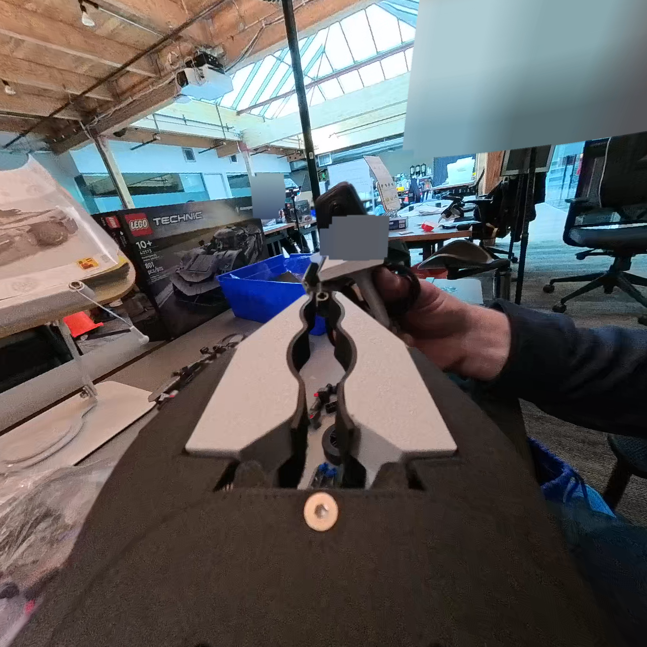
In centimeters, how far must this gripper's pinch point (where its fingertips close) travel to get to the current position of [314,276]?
1.2

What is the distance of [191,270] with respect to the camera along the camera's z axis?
2.004 feet

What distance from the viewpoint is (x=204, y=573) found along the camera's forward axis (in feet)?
0.14

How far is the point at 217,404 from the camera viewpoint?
0.07 meters

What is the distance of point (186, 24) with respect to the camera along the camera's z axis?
3.22m

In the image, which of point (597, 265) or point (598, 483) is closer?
point (598, 483)

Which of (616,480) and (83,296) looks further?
(616,480)

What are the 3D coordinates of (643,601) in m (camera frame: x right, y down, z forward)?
(0.252, 0.219, 0.214)

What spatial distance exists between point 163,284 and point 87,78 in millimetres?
6703

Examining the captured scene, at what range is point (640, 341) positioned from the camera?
24.8 cm

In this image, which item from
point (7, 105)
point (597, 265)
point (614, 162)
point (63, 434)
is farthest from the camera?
point (7, 105)

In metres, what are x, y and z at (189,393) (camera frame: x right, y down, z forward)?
(-0.038, 0.020, 0.078)

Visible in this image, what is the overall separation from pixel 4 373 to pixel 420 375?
1491mm

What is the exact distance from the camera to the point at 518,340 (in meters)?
0.26

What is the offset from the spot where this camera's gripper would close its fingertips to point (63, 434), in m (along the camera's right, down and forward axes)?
(-0.318, 0.152, 0.180)

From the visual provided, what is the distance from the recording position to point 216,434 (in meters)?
0.07

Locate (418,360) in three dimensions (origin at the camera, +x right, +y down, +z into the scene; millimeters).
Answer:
(31, 12, 89)

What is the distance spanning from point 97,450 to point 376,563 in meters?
0.40

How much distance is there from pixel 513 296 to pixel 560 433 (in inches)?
56.12

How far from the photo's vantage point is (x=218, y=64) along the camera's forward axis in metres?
3.81

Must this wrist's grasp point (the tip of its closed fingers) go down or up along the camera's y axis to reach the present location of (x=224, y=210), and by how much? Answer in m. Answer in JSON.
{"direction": "up", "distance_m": 0.266}

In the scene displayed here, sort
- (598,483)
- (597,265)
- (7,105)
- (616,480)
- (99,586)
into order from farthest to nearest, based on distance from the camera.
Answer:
(7,105)
(597,265)
(598,483)
(616,480)
(99,586)

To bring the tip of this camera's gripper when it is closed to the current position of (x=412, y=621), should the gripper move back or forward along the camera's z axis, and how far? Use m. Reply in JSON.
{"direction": "back", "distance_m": 0.114}

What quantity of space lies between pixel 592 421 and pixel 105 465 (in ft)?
1.52

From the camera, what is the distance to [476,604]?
0.04 m

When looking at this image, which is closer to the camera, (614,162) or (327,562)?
(327,562)

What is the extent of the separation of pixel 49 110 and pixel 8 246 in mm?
7316
